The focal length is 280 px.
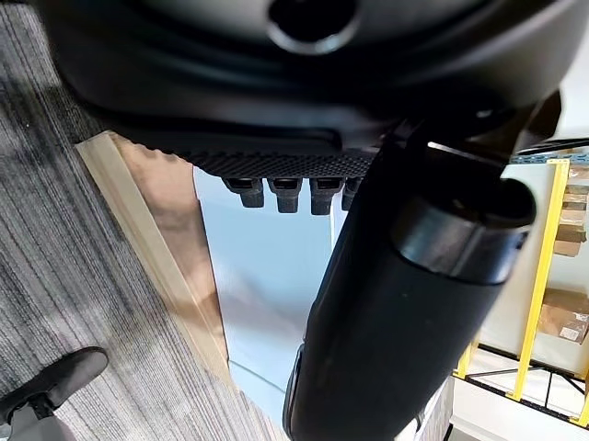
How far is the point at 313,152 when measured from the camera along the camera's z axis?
0.215ft

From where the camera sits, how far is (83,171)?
0.464m

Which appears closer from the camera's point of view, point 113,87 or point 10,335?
point 113,87

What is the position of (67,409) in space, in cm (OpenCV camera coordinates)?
(-43.4, 32.3, 49.9)

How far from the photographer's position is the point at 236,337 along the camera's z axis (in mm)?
529

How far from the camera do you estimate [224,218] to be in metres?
0.432

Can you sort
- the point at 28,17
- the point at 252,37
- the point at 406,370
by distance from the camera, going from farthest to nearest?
the point at 28,17
the point at 406,370
the point at 252,37

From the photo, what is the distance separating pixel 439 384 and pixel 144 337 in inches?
25.70

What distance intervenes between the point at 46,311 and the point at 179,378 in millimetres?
311

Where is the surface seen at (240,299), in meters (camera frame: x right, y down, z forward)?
(-0.112, 0.116, 0.470)

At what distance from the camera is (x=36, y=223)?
1.436 ft

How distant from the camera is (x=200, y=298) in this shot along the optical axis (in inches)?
20.15

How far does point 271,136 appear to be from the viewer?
0.061 metres

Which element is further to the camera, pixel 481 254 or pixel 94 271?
pixel 94 271

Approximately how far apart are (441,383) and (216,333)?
1.795 feet

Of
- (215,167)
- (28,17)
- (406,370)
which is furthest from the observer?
(28,17)

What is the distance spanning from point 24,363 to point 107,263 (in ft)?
0.647

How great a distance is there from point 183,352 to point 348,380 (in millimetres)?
690

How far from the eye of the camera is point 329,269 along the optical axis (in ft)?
0.245

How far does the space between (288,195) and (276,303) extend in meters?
0.285

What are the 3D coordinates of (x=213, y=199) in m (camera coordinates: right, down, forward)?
(-0.146, -0.049, 0.436)

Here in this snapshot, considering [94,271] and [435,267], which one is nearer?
[435,267]

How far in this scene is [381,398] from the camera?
0.241 ft
